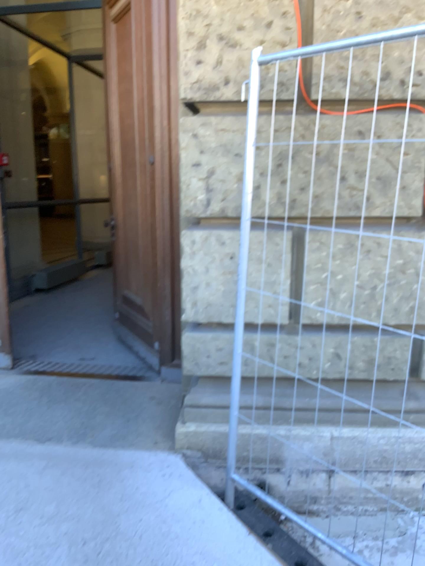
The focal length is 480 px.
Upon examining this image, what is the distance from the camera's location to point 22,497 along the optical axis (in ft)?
6.83

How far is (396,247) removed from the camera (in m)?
2.19

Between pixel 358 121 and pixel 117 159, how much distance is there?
220 cm

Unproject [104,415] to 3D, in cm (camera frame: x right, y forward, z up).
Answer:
(-63, 276, -78)

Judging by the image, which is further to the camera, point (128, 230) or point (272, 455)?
point (128, 230)

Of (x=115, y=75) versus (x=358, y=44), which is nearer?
(x=358, y=44)

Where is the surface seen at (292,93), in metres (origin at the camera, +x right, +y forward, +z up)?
(0.34, 2.08, 0.82)

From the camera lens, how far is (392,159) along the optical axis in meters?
2.12

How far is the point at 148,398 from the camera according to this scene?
9.70 ft

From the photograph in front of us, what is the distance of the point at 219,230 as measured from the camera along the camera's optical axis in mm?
2236

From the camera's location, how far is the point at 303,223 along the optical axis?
2.19 m

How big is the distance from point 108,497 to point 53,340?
93.9 inches

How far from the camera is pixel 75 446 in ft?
8.05

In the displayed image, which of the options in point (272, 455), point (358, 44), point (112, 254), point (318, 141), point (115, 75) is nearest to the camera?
point (358, 44)

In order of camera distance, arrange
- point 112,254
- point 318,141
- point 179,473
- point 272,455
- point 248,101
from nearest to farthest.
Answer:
1. point 248,101
2. point 318,141
3. point 179,473
4. point 272,455
5. point 112,254

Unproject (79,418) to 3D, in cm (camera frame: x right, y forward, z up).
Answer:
(-77, 274, -78)

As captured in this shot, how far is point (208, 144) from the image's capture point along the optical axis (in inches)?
84.6

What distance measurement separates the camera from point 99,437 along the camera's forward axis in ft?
8.30

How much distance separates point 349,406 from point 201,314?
87 centimetres

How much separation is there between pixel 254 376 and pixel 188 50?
1.56 metres

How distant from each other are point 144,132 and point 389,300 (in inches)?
74.9

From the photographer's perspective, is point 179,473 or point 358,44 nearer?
point 358,44

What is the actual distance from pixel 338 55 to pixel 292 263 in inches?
36.3
